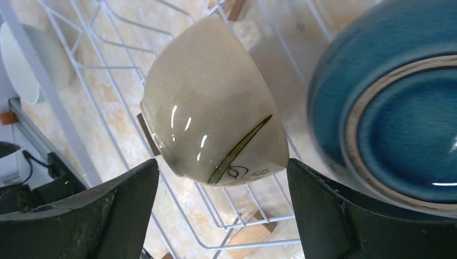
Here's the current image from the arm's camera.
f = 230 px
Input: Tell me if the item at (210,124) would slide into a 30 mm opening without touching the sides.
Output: no
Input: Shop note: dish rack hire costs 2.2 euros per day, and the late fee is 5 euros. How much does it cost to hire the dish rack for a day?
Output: 2.2 euros
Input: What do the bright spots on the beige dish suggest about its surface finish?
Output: It's glossy and reflects light
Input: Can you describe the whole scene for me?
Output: A wire rack holds a glossy beige piece of crockery with a dark painted design, next to a large teal dish showing its underside. The rack stands on a mottled, light-coloured surface, and a white rounded item sits off to the left. Dark gripper fingers reach in from the bottom edge.
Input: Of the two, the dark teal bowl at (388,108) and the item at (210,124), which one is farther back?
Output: the item at (210,124)
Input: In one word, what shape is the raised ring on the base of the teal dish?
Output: Round
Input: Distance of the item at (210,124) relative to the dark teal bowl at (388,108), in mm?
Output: 75 mm
